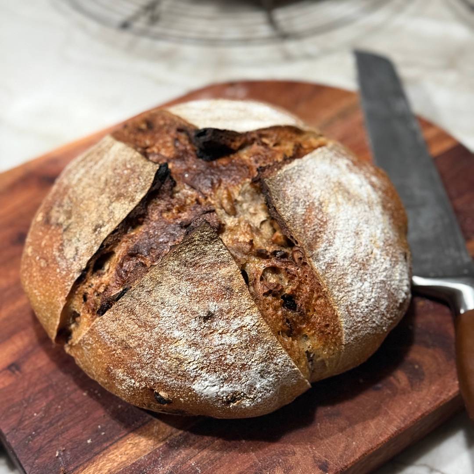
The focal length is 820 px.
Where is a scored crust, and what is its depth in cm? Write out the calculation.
Location: (263, 247)
Endpoints: (24, 264), (408, 253)
Size in the image = √((408 - 24)² + (264 - 253)²) = 384 px
True size ≈ 21.0 cm
Depth = focal length · true size / size in the image = 820 · 21.0 / 384 = 44.8 cm
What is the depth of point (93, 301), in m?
0.44
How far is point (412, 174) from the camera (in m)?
0.57
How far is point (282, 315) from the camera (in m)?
0.44
